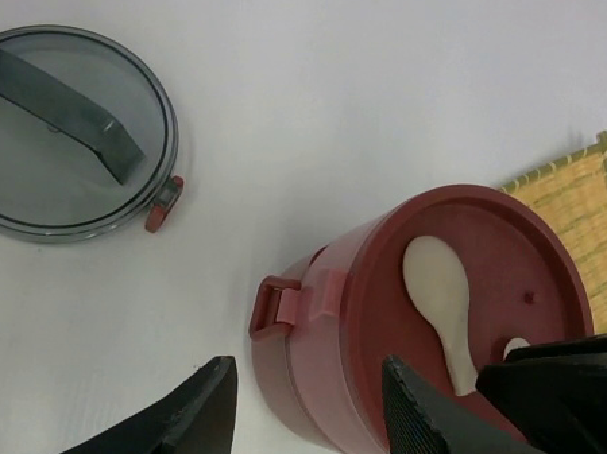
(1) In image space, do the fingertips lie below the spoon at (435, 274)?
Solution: Yes.
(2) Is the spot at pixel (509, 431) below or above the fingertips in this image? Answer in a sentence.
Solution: The spot at pixel (509, 431) appears below the fingertips in the image.
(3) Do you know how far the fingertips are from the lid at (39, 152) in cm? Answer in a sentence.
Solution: The lid at (39, 152) is located 27.3 cm from the end effector's fingertips.
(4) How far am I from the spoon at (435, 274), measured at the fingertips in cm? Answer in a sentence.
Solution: The gap between the jaw tips and the spoon at (435, 274) is about 11.4 cm.
